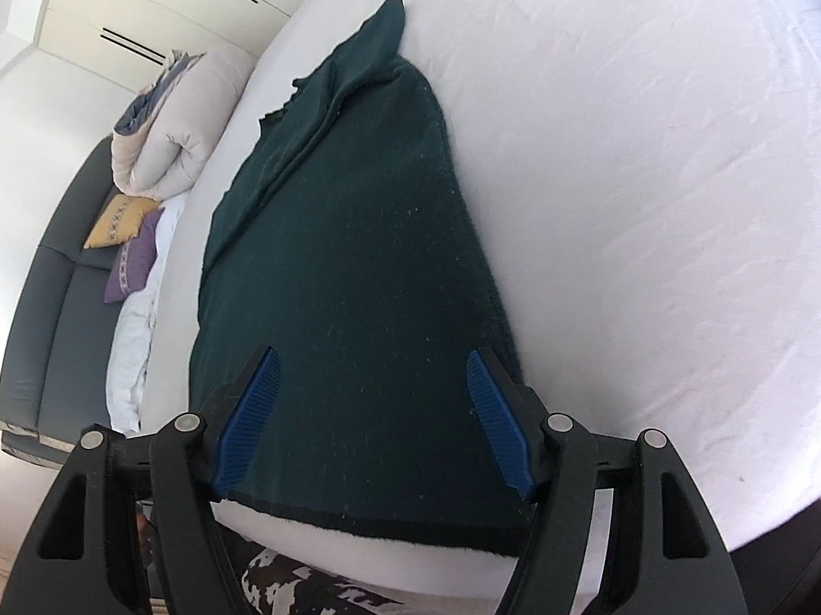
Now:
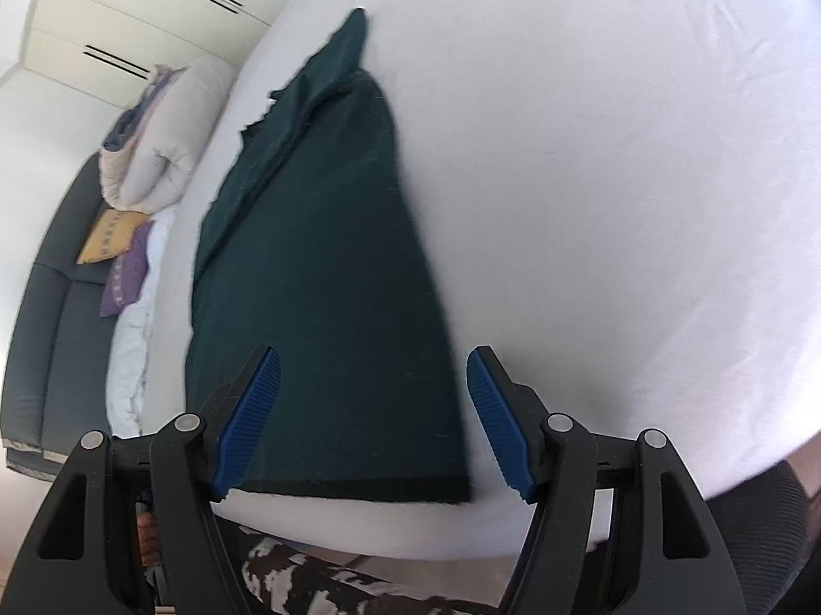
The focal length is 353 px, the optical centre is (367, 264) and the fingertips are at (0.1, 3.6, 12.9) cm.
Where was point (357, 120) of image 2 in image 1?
[398, 111]
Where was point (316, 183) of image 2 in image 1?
[348, 177]
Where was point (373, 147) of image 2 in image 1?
[419, 141]
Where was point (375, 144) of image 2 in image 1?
[421, 138]
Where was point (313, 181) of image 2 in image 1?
[344, 175]
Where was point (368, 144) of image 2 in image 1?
[413, 137]
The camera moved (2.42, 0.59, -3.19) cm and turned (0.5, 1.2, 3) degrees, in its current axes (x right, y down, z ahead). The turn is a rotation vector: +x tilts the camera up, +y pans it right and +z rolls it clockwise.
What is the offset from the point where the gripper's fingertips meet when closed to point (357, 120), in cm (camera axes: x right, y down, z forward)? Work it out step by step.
In image 1: (398, 111)
Lens distortion: too large to triangulate
Depth by eye: about 32.4 cm
Right of the camera: about -1.0 cm
Down from the camera: about -14.1 cm
From the fingertips = (right, down, depth) - fingertips = (-1.0, -14.1, 32.4) - (0.1, 3.6, 12.9) = (-1.1, -17.7, 19.5) cm
Would the fingertips close on that exact spot? no
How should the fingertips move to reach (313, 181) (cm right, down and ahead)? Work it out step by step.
In image 1: (344, 175)
Lens distortion: too large to triangulate
Depth by eye: about 35.9 cm
Right of the camera: about -5.7 cm
Down from the camera: about -8.6 cm
From the fingertips = (right, down, depth) - fingertips = (-5.7, -8.6, 35.9) - (0.1, 3.6, 12.9) = (-5.8, -12.2, 23.0) cm
Would the fingertips close on that exact spot? no
